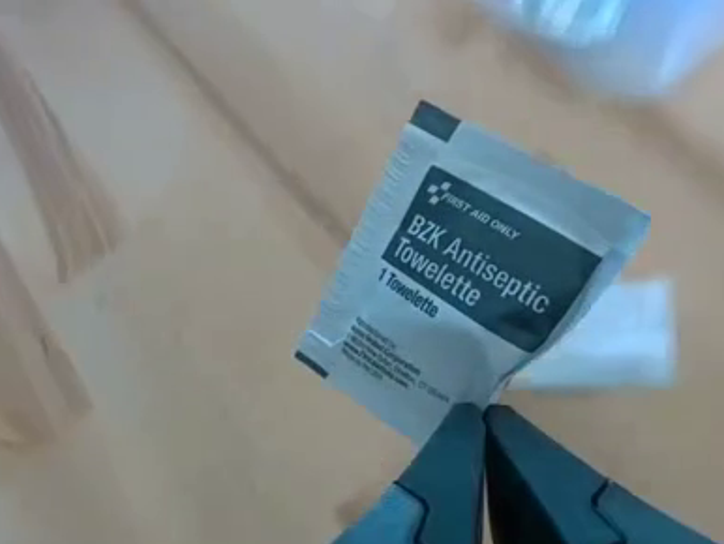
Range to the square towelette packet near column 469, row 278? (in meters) 0.110
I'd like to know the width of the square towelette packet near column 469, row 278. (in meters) 0.044
